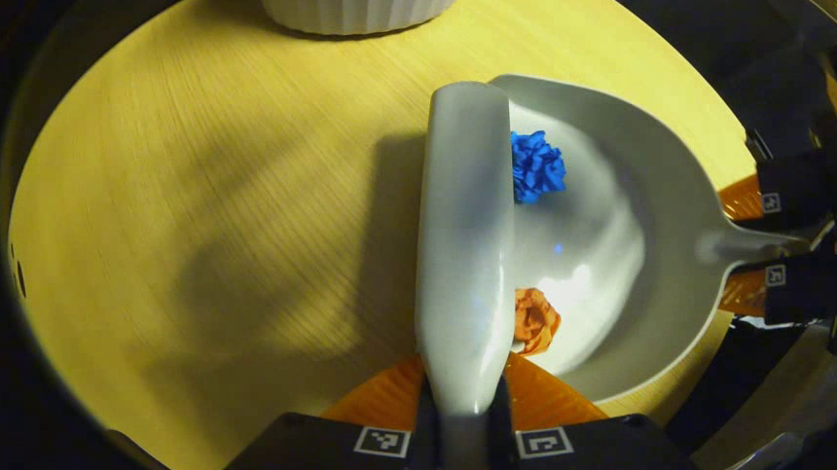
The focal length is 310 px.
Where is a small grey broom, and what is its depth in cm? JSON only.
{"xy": [464, 225], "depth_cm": 11.0}
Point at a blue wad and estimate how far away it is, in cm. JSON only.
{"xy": [537, 166], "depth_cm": 16.5}
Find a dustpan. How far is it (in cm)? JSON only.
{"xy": [616, 243], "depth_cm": 19.0}
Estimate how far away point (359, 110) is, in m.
0.186
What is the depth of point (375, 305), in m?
0.162
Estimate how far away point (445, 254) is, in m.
0.106
